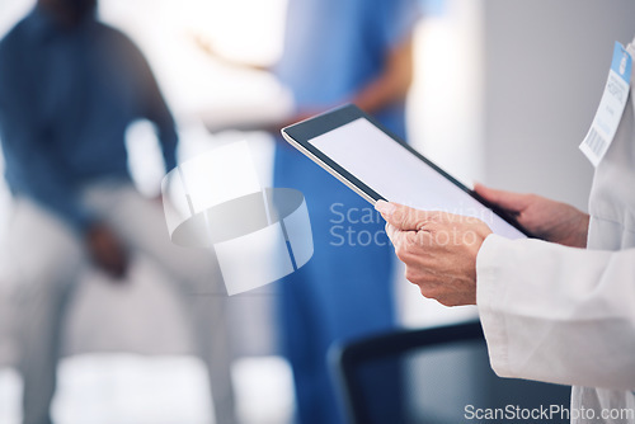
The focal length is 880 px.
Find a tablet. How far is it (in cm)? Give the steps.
Location: (389, 168)
Endpoints: (292, 125), (528, 234)
Apparent size = sqrt((528 - 292)^2 + (234 - 125)^2) = 260 px
True size: about 26.6 cm
Depth = focal length * true size / apparent size = 880 * 26.6 / 260 = 90.0 cm
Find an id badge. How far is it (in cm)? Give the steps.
Location: (610, 107)
Endpoints: (593, 165), (625, 48)
Apparent size = sqrt((625 - 593)^2 + (165 - 48)^2) = 121 px
True size: about 11.4 cm
Depth = focal length * true size / apparent size = 880 * 11.4 / 121 = 82.9 cm
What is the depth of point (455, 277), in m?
0.87
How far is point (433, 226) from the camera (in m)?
0.85
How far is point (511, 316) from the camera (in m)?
0.80
